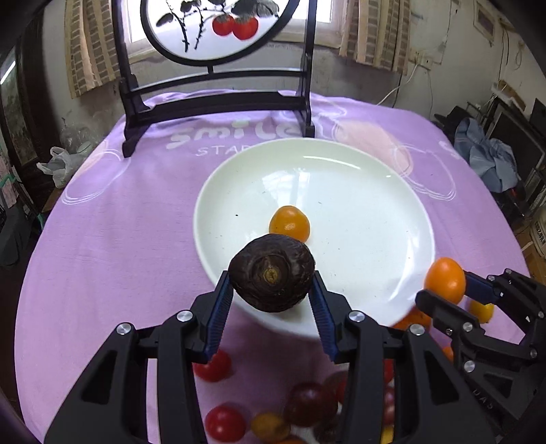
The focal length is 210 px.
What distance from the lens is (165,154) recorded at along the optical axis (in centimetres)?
29.6

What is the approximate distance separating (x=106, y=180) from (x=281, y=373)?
360 mm

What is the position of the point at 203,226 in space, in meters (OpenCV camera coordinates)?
(-0.061, 0.002, 0.187)

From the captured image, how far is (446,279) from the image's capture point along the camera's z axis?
3.99 inches

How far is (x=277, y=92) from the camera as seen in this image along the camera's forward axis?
1.094 feet

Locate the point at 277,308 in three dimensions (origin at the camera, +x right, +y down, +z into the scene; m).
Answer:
(0.004, 0.044, 0.104)

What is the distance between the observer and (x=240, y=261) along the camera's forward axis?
0.109m

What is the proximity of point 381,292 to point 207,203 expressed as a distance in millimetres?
192

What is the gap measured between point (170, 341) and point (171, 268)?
0.461 feet

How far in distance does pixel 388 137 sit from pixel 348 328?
40.1 cm

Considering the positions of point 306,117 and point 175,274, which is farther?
point 306,117

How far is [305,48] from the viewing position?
258 mm

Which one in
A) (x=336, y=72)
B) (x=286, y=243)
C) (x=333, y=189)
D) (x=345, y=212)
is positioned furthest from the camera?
(x=336, y=72)

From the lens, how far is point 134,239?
20.3 centimetres

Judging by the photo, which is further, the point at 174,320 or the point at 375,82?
the point at 375,82

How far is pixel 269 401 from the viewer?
4.79 inches

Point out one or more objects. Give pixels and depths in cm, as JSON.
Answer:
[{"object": "round painted screen", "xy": [218, 102], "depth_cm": 33.9}, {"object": "dark brown wrinkled fruit", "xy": [271, 273], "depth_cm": 10.3}, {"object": "white plate", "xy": [341, 205], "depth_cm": 23.8}, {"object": "purple cloth", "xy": [119, 239], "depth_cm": 20.1}]

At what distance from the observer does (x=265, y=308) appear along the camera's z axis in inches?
4.15
